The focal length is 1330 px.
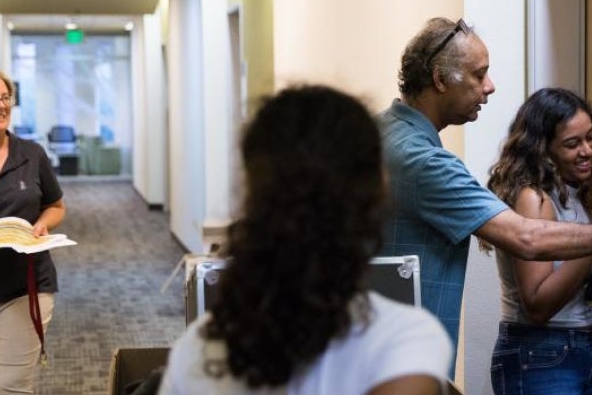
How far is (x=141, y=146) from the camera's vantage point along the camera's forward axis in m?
20.2

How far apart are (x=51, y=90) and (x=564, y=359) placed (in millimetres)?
26494

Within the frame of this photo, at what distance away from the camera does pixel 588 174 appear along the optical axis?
2995mm

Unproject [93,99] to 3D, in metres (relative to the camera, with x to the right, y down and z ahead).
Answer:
(-4.29, -2.08, 28.64)

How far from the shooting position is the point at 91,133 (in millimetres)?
28757

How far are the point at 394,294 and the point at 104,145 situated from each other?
24.7m

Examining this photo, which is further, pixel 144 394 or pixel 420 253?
pixel 420 253

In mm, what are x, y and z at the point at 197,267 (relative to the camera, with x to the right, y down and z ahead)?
(-169, 120, 2296)

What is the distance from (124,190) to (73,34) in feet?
11.9

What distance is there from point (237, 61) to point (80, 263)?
7.81ft

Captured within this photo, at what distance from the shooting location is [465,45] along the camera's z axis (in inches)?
106

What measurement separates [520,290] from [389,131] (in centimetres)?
47

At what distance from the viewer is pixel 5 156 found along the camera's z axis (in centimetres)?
447

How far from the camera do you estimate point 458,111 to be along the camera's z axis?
8.99 ft

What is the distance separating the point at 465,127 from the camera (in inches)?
148

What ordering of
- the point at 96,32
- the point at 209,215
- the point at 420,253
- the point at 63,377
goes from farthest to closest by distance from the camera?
the point at 96,32 → the point at 209,215 → the point at 63,377 → the point at 420,253

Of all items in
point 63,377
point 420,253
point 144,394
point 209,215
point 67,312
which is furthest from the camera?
point 209,215

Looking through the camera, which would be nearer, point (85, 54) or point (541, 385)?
point (541, 385)

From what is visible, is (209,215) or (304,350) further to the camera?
(209,215)

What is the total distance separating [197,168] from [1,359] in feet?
26.3

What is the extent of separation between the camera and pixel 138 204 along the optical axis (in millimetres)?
18962

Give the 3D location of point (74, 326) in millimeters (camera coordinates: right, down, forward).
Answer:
(-1385, 810, 8425)

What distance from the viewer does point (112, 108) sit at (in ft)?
94.2
